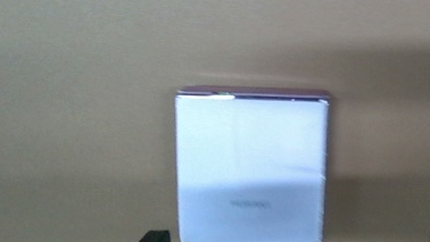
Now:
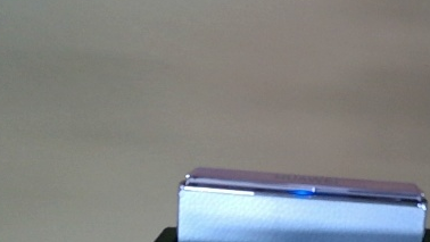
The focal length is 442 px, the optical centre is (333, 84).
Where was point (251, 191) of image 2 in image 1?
moved
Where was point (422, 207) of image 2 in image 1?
moved
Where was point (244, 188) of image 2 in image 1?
moved
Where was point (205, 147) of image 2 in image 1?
out of view
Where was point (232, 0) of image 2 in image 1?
out of view
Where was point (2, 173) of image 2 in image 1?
out of view
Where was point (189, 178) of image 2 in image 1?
moved
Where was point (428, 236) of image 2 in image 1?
on the gripper
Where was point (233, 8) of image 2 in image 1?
out of view
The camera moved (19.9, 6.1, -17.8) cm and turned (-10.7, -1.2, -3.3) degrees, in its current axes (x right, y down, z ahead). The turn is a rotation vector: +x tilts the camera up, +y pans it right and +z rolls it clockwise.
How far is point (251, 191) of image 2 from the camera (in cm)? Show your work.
Same point in image 1: it moved, so can't triangulate
Estimated depth ≈ 13.3 cm
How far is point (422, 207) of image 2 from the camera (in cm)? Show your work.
Same point in image 1: it moved, so can't triangulate
Estimated depth ≈ 13.4 cm
